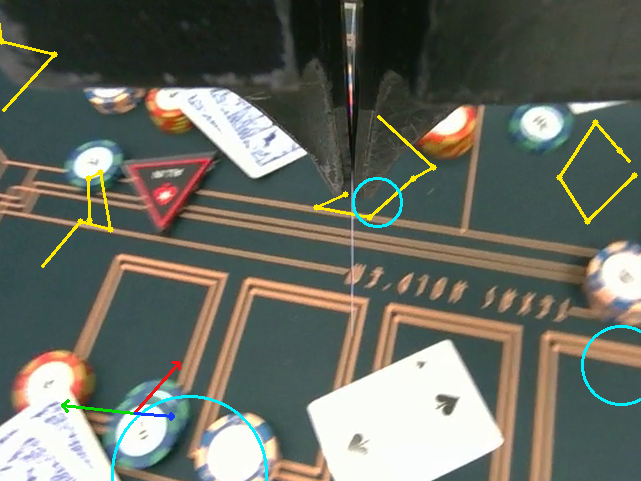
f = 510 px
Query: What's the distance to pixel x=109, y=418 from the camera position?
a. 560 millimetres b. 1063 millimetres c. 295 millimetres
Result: c
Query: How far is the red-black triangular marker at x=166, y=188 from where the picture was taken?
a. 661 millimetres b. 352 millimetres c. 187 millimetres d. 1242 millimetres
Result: b
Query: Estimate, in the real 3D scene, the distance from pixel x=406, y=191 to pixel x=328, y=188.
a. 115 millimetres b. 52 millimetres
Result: b
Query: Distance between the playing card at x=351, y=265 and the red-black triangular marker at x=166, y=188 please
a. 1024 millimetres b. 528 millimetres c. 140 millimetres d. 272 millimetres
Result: c
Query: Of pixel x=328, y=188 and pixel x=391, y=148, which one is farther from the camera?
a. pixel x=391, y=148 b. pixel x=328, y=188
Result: b
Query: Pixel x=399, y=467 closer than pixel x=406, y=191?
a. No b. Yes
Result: b
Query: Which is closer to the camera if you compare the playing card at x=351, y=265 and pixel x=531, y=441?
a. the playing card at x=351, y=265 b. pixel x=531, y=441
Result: b
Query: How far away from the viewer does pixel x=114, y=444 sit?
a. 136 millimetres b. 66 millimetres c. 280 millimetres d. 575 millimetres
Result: c
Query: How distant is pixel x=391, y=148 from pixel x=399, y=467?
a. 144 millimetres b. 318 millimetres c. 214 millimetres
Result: c
